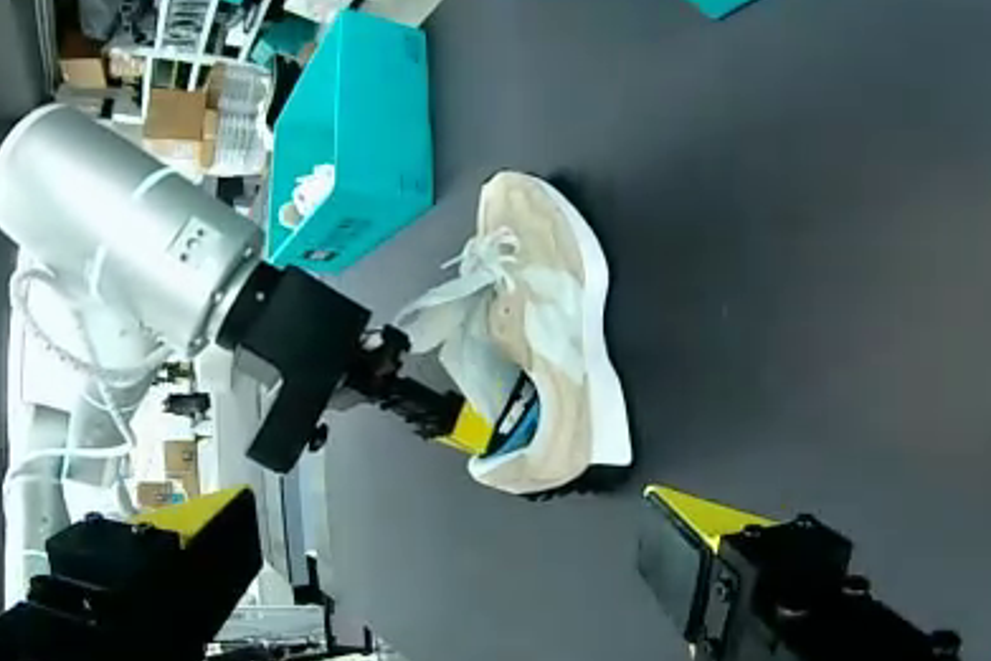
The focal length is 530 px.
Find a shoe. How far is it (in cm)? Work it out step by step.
Position in the image: (513, 325)
Edges: (474, 237), (591, 468)
Span in the image = sqrt((591 - 474)^2 + (468 - 237)^2) = 259 px
Physical span: about 20.7 cm
Depth = focal length * physical span / span in the image = 530 * 20.7 / 259 = 42.4 cm
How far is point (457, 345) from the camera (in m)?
0.419
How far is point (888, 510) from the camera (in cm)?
21.4
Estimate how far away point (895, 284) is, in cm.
22.8
